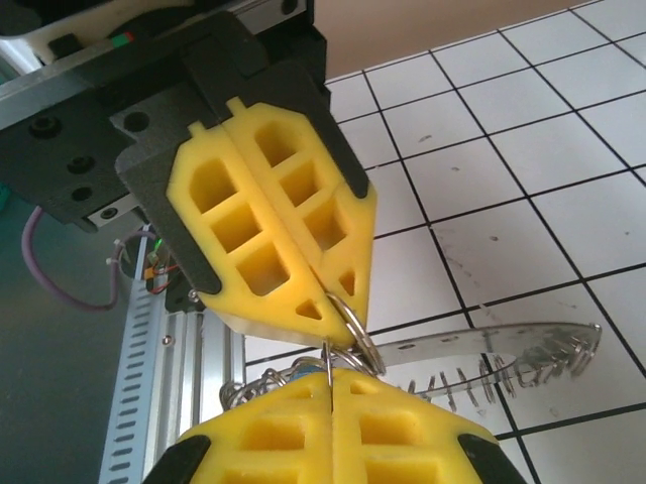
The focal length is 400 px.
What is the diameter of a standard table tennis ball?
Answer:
A standard table tennis ball is 40 mm in diameter.
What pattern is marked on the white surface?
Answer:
The white surface is marked with a grid of dark lines.
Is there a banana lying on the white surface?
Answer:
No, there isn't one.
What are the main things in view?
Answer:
Two grippers with yellow fingers, metal rings, a curved metal strip with prongs, a purple cable, a metal rail and a white surface
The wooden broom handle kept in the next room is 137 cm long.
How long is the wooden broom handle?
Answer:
The wooden broom handle is 137 cm long.
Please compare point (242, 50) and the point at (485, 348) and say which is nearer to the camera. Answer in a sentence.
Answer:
That would be point (242, 50).
